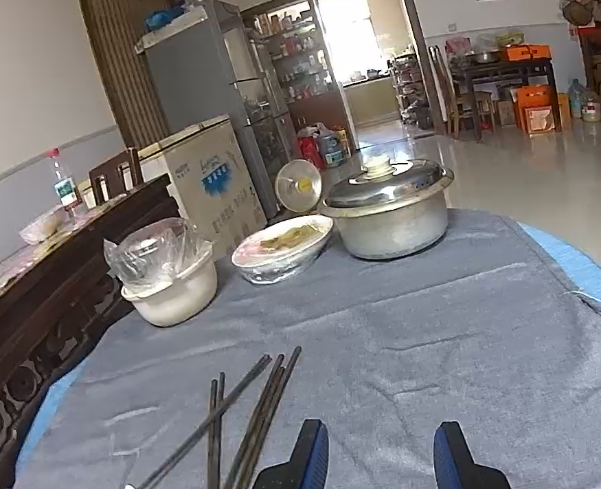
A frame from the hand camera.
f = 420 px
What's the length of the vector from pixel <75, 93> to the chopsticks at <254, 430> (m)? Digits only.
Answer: 2.5
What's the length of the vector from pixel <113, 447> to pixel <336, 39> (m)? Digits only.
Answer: 5.0
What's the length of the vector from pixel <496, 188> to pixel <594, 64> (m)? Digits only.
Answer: 2.9
